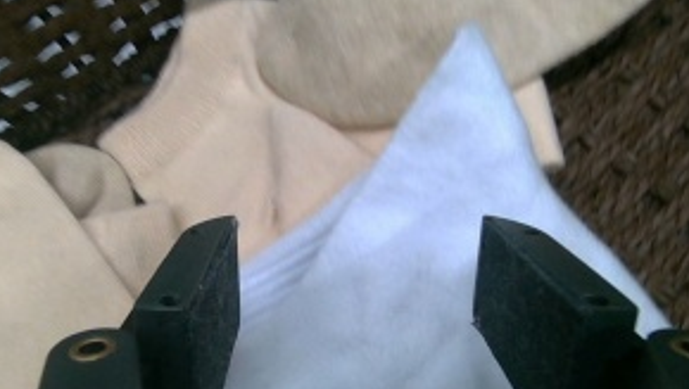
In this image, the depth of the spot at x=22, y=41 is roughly 133 millimeters.
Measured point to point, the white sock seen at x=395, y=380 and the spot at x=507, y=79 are 87 millimeters apart.
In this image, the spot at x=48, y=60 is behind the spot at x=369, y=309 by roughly 28 millimeters.
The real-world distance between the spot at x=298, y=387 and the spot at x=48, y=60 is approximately 115 millimeters.
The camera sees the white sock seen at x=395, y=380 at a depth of 110 millimeters.
